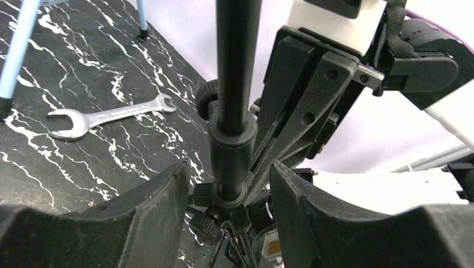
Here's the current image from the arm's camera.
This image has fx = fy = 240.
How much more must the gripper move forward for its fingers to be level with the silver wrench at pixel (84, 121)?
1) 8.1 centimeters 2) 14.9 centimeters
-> 2)
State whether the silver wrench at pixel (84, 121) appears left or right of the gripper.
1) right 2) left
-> 2)
